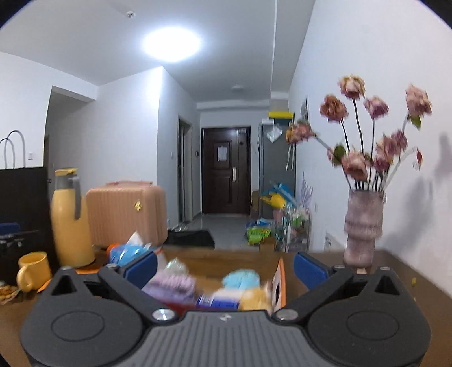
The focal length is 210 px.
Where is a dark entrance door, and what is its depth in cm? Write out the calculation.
Position in the image: (225, 169)
Edges: (225, 127), (226, 213)
Size in the image = √((226 − 225)² + (213 − 127)²) = 86 px
Real size ≈ 210.1 cm
Depth = focal length × real size ÷ size in the image = 210 × 210.1 ÷ 86 = 513.0 cm
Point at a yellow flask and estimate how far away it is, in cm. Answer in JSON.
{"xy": [71, 223], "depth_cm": 51.0}
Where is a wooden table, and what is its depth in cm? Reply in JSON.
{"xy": [401, 271], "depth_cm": 46.4}
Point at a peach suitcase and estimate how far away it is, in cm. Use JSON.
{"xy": [126, 216], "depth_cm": 65.8}
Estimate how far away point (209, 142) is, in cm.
492.0
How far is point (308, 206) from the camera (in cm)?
219.2
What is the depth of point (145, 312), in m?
0.057
